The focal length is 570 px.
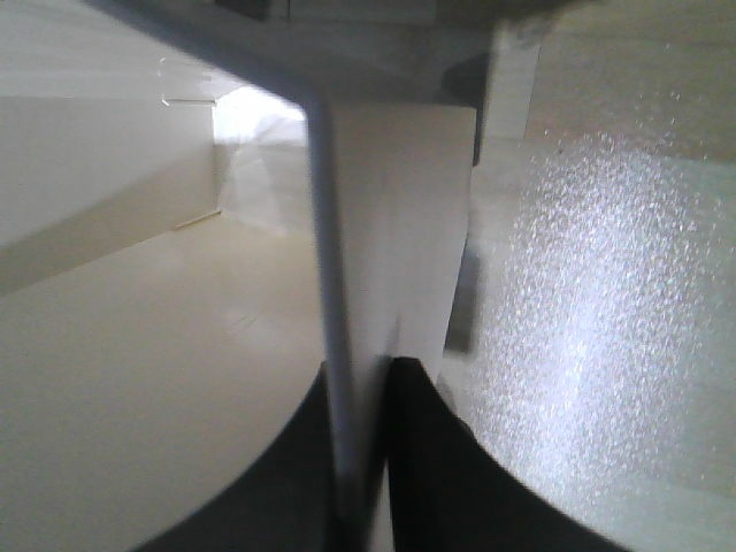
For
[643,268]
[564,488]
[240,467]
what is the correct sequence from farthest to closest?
[564,488]
[643,268]
[240,467]

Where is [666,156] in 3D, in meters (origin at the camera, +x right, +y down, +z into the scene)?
(0.339, -0.114, 0.660)

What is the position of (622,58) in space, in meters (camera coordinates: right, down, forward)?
(0.246, -0.194, 0.562)

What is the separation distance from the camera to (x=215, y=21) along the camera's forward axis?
7.0 cm

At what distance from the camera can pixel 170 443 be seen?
24.7 centimetres

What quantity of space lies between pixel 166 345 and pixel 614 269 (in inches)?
21.29

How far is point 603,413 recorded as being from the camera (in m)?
0.715

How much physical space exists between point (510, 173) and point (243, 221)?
331 millimetres

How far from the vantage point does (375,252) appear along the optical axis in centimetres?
8.9

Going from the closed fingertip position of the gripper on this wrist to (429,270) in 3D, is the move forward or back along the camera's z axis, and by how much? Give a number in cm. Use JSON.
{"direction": "forward", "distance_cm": 5.1}

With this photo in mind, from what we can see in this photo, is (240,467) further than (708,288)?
No

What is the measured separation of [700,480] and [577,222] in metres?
0.365

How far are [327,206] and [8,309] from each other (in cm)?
34.1

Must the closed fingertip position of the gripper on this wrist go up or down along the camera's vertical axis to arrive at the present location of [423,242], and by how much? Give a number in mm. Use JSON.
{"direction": "up", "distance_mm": 34}

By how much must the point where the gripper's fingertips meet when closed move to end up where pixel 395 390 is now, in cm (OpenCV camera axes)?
(0.4, -0.6, -1.8)

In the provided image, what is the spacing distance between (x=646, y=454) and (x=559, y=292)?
0.248 m

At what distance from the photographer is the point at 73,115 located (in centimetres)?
39.1

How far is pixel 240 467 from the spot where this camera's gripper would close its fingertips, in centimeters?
16.1

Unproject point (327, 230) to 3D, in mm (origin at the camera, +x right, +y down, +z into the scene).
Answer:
(-5, -3, 68)

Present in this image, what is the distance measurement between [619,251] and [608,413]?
230mm

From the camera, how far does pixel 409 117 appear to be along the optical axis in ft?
0.353

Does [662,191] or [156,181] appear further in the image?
[662,191]

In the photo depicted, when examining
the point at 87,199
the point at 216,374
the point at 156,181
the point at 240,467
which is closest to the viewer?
the point at 240,467

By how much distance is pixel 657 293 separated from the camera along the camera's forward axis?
2.233 ft

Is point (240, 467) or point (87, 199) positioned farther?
point (87, 199)

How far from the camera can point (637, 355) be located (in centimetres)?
69.6

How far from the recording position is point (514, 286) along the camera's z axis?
708 mm
